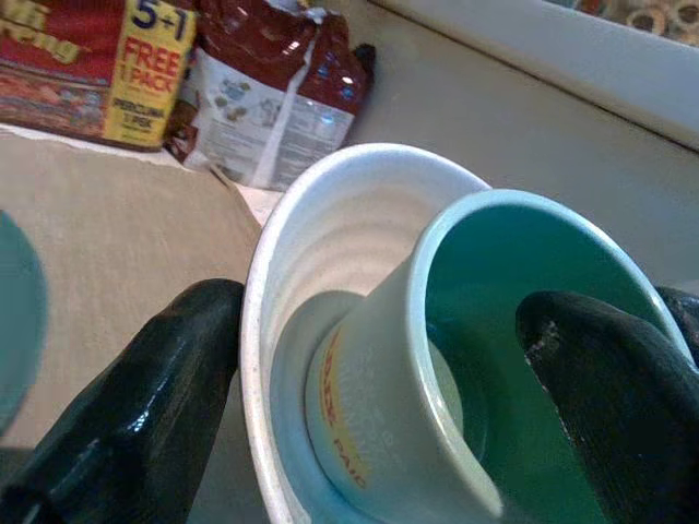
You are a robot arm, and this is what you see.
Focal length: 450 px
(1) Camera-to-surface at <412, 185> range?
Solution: 0.151 m
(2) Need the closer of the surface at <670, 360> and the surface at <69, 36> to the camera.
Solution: the surface at <670, 360>
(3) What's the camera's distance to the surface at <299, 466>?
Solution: 0.112 m
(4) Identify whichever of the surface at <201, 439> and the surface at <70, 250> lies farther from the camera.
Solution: the surface at <70, 250>
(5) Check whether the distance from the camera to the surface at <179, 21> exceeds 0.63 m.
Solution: no
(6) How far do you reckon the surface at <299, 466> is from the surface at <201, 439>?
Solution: 0.047 m
